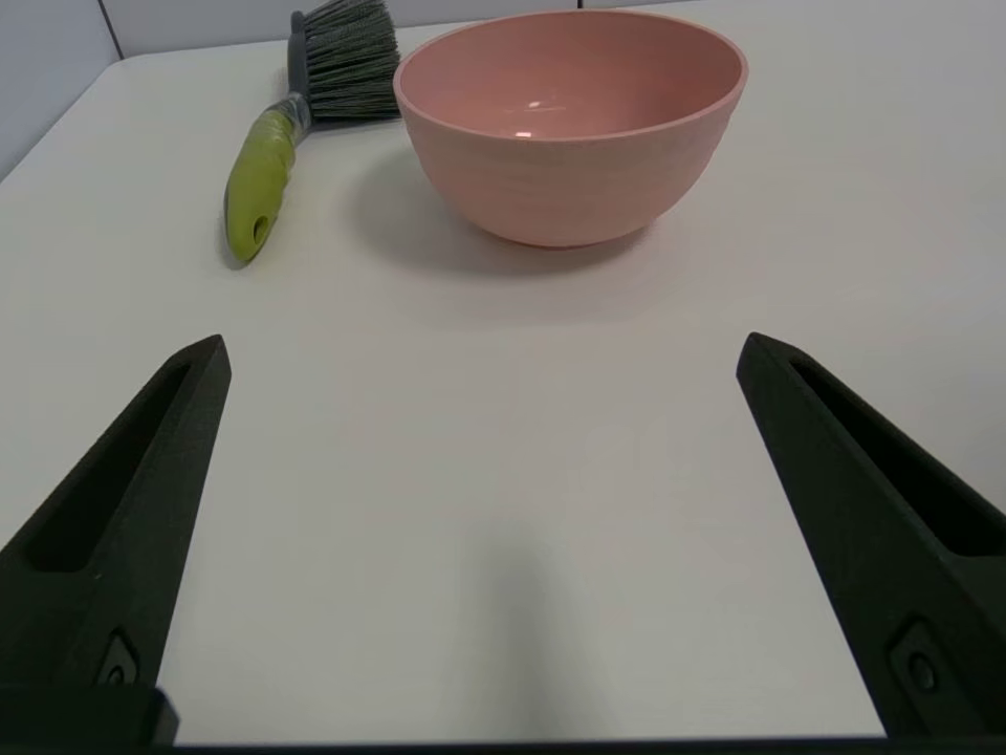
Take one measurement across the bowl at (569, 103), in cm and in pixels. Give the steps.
True size ~ 12.3 cm
Opposite edges: (410, 140), (729, 116)
Size in pixels = sqrt((729 - 410)**2 + (140 - 116)**2) = 320 px
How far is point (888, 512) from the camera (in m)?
0.081
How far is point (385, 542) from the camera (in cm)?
21.2
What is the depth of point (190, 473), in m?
0.099
